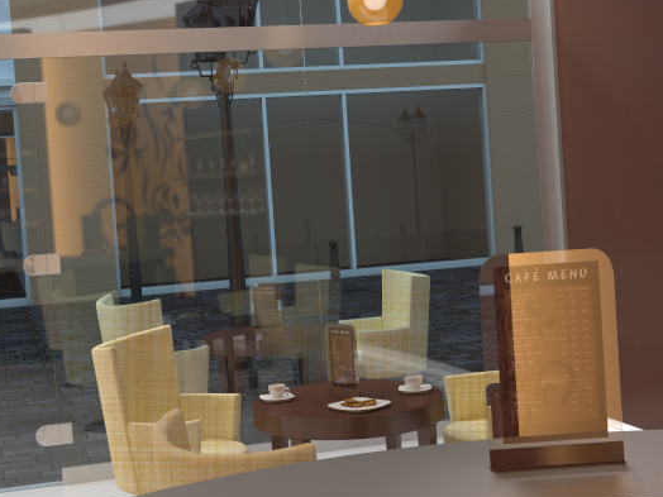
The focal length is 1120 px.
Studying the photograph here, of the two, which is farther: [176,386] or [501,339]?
[176,386]

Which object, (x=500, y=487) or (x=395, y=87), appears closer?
(x=500, y=487)

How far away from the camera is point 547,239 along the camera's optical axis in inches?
292

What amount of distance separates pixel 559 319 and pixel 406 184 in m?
4.96

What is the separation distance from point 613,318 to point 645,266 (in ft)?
14.8

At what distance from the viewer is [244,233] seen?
6811 millimetres

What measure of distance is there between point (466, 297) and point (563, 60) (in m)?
1.64

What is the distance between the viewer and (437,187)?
23.5 feet

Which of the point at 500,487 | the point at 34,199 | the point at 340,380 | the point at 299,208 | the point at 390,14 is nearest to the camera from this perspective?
the point at 500,487

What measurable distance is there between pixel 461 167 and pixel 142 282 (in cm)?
216

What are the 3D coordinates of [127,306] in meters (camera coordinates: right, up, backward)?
(-1.21, -0.35, -6.61)

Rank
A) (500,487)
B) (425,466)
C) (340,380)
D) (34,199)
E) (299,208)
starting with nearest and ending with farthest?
(500,487) < (425,466) < (340,380) < (34,199) < (299,208)

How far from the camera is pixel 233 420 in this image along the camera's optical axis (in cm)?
541

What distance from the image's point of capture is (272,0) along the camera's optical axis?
22.3ft

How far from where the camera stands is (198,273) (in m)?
6.73

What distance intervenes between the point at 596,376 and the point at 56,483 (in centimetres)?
495

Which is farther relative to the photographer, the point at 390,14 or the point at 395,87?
the point at 395,87

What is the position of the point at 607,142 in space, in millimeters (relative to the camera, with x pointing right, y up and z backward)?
(1651, 638, -6805)

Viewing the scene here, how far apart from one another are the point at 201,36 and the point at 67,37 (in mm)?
795

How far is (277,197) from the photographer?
6.86 m

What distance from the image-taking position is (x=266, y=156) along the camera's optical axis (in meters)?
6.83

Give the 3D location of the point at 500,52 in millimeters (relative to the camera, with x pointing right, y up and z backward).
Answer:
(1085, 1265, -7268)

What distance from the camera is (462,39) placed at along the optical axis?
718 centimetres
